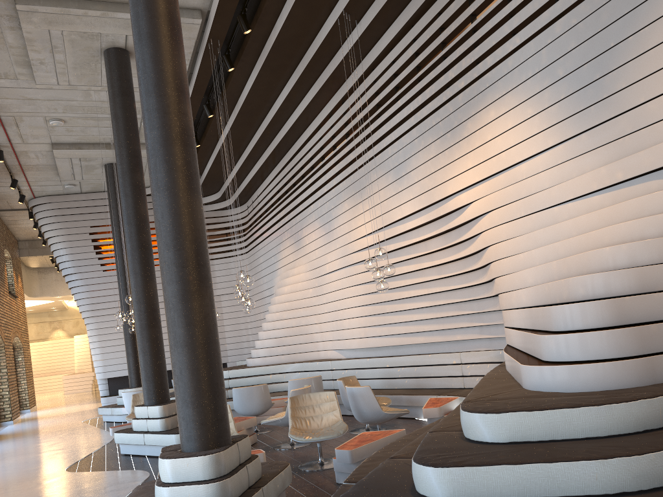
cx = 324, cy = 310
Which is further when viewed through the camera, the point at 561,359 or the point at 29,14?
the point at 29,14

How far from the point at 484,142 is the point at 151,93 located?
11.7 ft

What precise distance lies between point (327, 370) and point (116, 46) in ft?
20.5

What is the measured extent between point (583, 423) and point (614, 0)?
3.54m

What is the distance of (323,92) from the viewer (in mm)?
9542

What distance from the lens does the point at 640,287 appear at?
3699 millimetres

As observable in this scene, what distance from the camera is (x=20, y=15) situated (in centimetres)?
739

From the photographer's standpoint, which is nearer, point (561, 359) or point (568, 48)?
point (561, 359)

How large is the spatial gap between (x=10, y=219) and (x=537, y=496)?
18970 millimetres

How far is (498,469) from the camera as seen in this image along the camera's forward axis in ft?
8.89

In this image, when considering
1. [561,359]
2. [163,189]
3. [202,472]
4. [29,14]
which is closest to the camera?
[561,359]

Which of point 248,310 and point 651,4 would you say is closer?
point 651,4

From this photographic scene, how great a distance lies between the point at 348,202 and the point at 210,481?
6.42 metres

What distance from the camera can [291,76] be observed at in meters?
9.57

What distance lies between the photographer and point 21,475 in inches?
311

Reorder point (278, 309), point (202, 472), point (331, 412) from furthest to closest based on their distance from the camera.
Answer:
1. point (278, 309)
2. point (331, 412)
3. point (202, 472)

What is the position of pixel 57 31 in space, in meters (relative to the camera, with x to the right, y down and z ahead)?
(-3.68, -3.83, 7.84)

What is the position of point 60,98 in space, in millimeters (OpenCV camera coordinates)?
(-4692, -3757, 10132)

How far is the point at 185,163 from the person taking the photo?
4252 millimetres

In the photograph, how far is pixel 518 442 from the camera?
10.0 ft

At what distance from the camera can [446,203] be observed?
698cm

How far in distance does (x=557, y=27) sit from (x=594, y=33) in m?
0.45

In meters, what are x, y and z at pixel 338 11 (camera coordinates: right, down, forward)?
(0.19, -3.96, 7.55)
